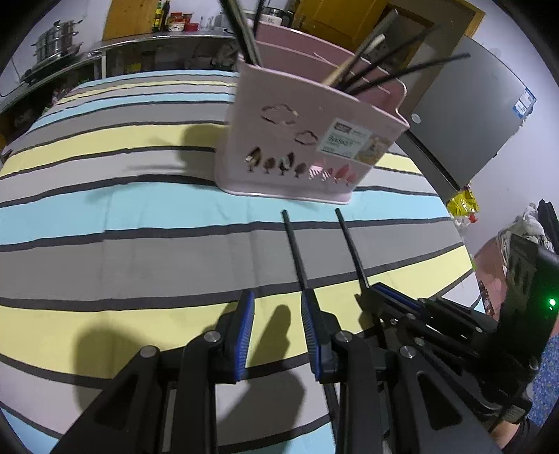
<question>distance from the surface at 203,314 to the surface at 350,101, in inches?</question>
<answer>Straight line: 6.7 in.</answer>
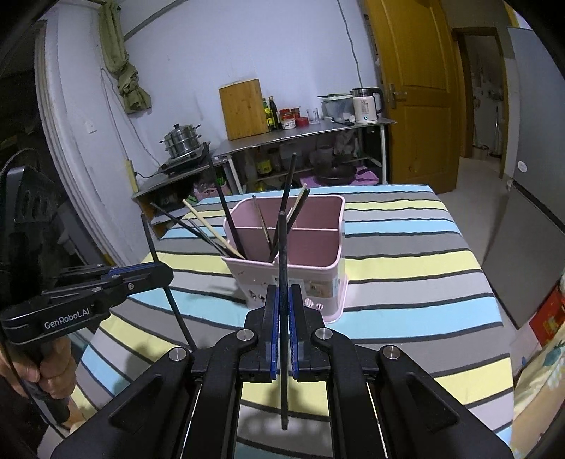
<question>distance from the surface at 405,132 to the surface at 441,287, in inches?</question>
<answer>Straight line: 57.9 in.</answer>
